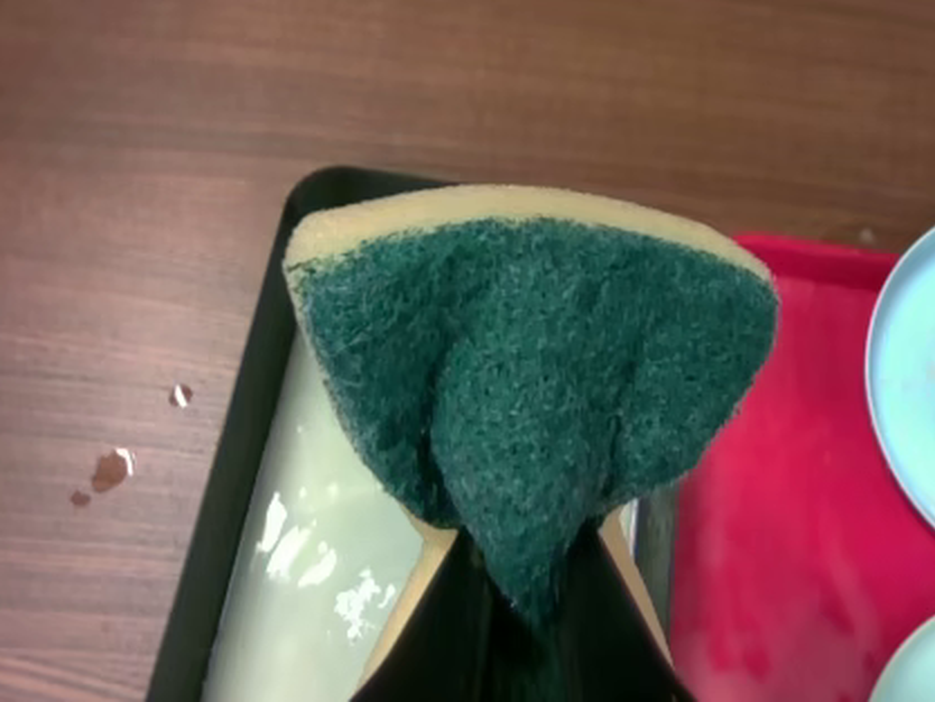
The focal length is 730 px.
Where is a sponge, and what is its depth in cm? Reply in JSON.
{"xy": [539, 321], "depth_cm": 7.6}
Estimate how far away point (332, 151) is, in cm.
38.8
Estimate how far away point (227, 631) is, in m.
0.298
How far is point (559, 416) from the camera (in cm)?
7.9
